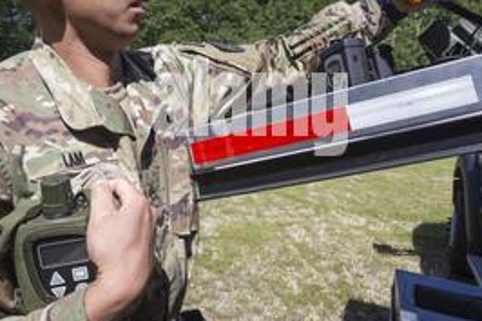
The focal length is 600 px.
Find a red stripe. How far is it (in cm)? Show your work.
Location: (270, 136)
Edge pixels: (191, 153), (348, 118)
Size in the image = sqrt((348 - 191)**2 + (153 - 118)**2) = 161 px
Physical size ~ 17.5 cm
Distance = focal length * physical size / size in the image = 600 * 17.5 / 161 = 65.2 cm
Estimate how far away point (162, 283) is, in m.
0.720
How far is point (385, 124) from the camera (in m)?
0.607
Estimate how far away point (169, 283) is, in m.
0.732
